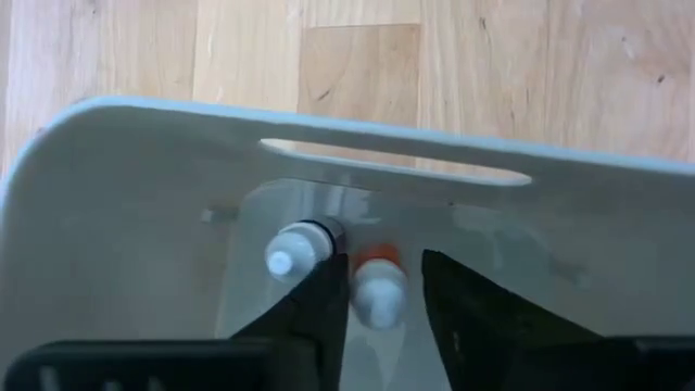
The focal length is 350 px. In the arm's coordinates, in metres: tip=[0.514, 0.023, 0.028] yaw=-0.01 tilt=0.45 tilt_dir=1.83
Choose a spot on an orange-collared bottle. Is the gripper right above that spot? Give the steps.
Orange-collared bottle: at (377, 292)
Going straight down, the gripper lands at: (382, 260)
Gap right in the image ≈ -0.001 m
Gap up in the image ≈ -0.006 m
Image right, in the arm's axes = (cos(yaw), sin(yaw)) = (cos(-0.01), sin(-0.01)) = (1.000, -0.010)
Image up, in the arm's axes = (-sin(yaw), cos(yaw)) = (0.010, 1.000)
Move = gap right × image right + gap up × image up = -0.001 × (1.000, -0.010) + (-0.006) × (0.010, 1.000) = (-0.001, -0.006) m
Target = tip + move = (0.514, 0.023) + (-0.001, -0.006) = (0.513, 0.017) m
Distance to move = √((-0.001)² + (-0.006)²) = 0.006 m
Lined up (within 0.02 m)? 0.006 < 0.02, so yes
